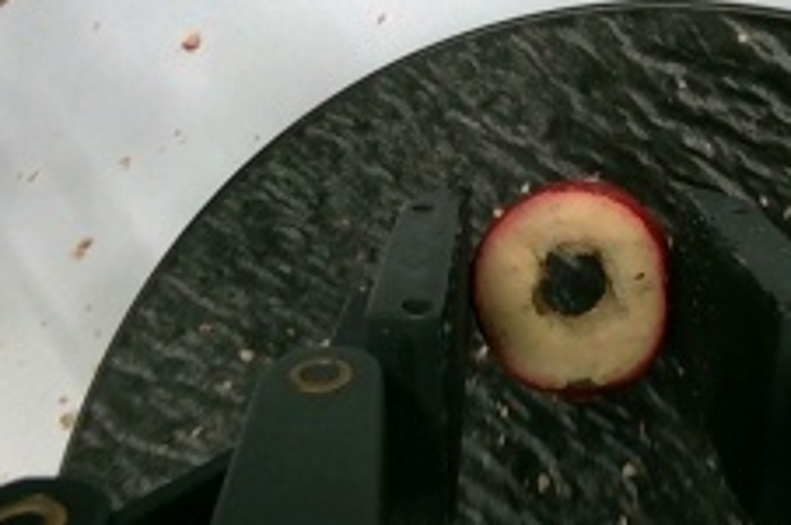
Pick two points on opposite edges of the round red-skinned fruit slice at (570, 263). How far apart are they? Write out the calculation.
True size ≈ 2.7 cm
Edges: (570, 183), (570, 397)
Size in the image = 397 - 183 = 214 px
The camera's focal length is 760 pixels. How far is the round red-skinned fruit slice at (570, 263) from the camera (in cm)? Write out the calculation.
Distance from the camera = focal length * true size / size in the image = 760 * 2.7 / 214 = 9.6 cm
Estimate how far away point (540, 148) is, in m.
0.14
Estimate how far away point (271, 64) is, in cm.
17.5
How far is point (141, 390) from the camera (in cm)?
14.2
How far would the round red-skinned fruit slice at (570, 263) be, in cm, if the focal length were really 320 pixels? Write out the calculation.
Distance from the camera = focal length * true size / size in the image = 320 * 2.7 / 214 = 4.0 cm
